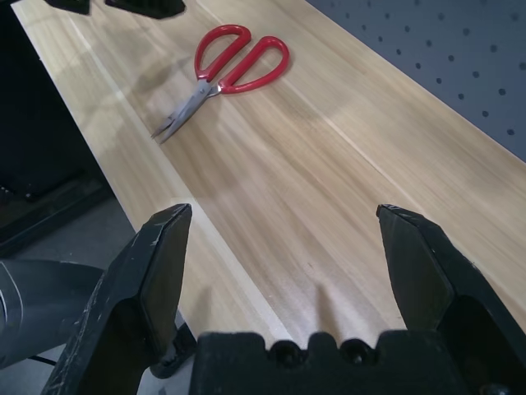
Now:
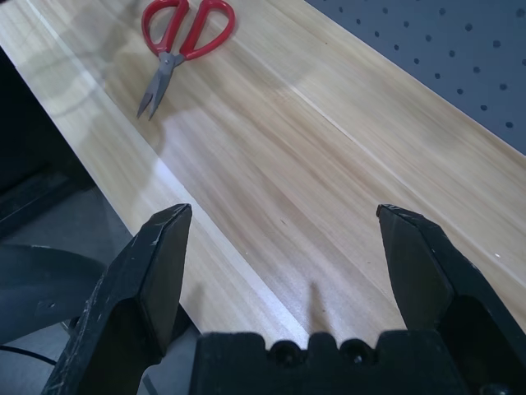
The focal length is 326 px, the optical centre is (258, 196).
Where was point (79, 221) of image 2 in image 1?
[109, 228]
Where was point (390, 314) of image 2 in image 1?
hidden
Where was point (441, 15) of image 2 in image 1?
[492, 52]
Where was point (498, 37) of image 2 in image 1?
out of view
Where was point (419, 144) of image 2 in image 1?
[461, 187]
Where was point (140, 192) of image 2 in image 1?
hidden
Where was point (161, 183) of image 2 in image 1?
hidden
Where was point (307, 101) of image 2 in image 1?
[342, 135]
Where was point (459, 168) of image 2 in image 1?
[506, 216]
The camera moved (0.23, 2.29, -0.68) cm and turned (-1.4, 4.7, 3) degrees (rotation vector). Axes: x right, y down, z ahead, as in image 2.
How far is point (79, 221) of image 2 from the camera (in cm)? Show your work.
In image 1: (109, 228)
Lens distortion: small
Corrected for the turn = (109, 228) rotated by (1.4, -4.7, -3) degrees = (78, 230)
Disparity in y = 230 − 221 = 9 px, too small to triangulate
Depth by eye ≈ 87.6 cm
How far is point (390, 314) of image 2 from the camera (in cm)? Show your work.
In image 1: hidden, so can't triangulate
Depth by eye ≈ 21.4 cm
